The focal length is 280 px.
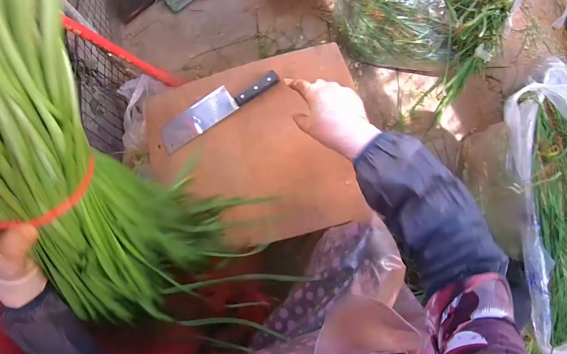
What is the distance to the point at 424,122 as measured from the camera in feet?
2.524

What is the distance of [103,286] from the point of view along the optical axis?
0.642 feet

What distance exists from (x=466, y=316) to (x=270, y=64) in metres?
0.539

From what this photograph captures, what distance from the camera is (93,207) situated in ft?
0.546

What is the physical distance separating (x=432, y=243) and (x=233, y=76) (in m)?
0.486

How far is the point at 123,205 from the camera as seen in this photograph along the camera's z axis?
0.215 meters

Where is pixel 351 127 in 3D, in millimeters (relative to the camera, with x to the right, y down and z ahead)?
(76, -54, 303)

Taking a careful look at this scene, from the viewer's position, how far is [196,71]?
87.8cm

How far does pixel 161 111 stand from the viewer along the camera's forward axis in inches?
21.94

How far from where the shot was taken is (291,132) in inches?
21.06

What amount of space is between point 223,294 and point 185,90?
53.5 centimetres

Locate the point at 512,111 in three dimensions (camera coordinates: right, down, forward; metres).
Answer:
(0.459, -0.115, 0.409)

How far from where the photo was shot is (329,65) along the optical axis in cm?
54.7

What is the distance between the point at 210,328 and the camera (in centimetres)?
74.4

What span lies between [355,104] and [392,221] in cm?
15.1

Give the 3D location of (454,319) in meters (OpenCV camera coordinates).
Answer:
(0.161, 0.133, 0.201)
